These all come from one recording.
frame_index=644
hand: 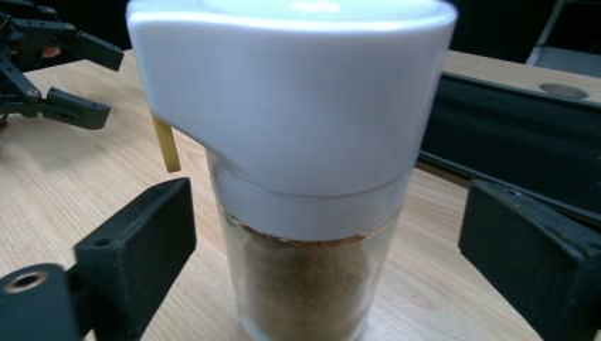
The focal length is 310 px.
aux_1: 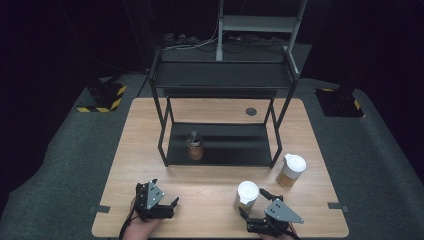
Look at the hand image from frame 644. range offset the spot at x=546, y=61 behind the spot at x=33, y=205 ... 114.7cm
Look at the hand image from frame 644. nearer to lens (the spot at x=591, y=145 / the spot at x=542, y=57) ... the spot at x=591, y=145
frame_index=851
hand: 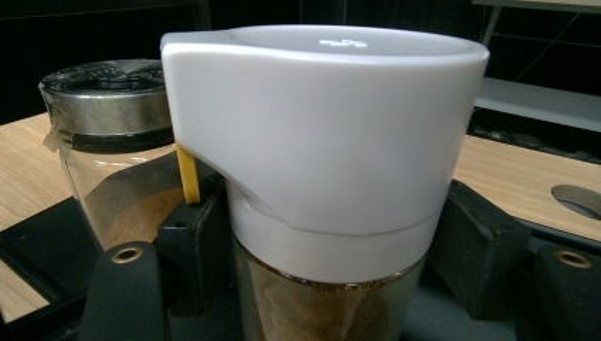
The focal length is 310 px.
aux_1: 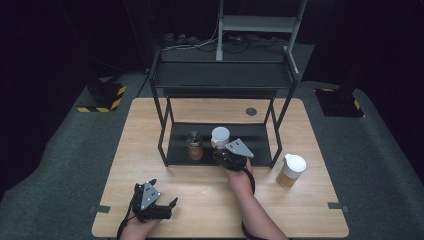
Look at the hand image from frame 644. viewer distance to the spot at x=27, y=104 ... 21.3cm
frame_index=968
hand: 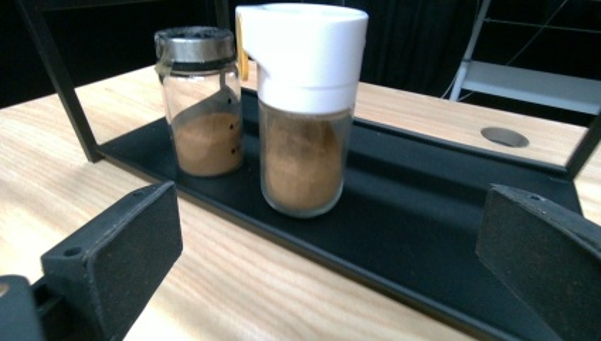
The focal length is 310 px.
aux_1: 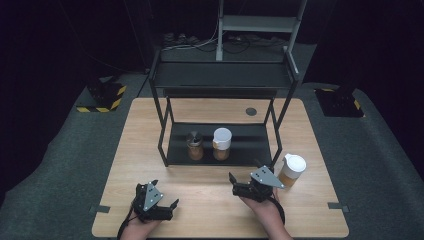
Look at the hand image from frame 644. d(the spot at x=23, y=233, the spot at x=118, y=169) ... 6.7cm
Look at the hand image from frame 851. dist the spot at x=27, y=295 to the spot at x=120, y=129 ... 14.0cm
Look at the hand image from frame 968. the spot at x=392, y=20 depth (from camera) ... 161.2cm
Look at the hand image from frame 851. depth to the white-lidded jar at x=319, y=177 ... 5.3cm
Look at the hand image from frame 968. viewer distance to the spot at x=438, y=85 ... 162.4cm
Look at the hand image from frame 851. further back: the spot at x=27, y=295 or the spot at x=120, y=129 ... the spot at x=27, y=295
